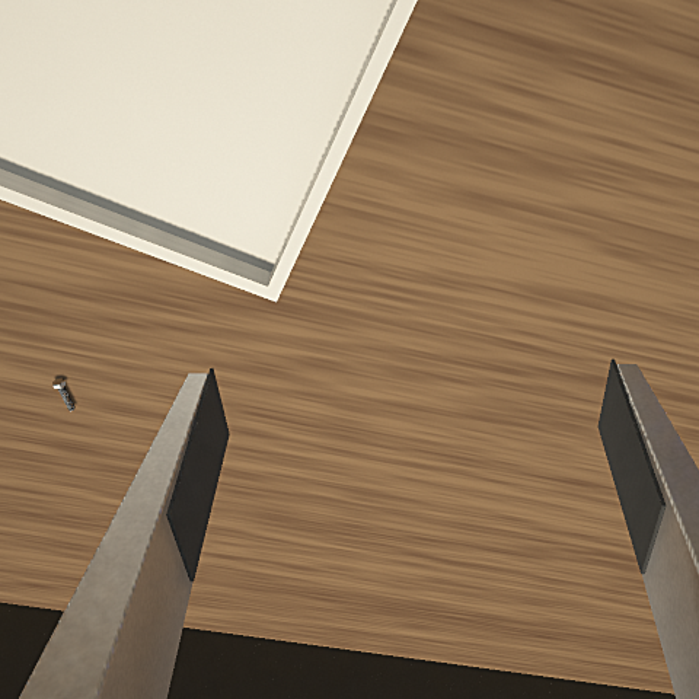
Question: Sighting down the gripper, is the point at 536,259 within 4 centimeters of that line?
Options: Yes | No
Answer: No

Question: Checking alignment with the bolt: does the arm go left or right?
Options: right | left
Answer: left

Question: Please say distance from gripper finger tip until the point at 321,303.
Options: 24.0 centimeters | 15.6 centimeters | 37.1 centimeters | 10.1 centimeters
Answer: 15.6 centimeters

Question: Along the direction of approach, how far does the bolt lie ahead of the tips?
Options: 5.8 centimeters | 12.8 centimeters | 2.7 centimeters
Answer: 12.8 centimeters

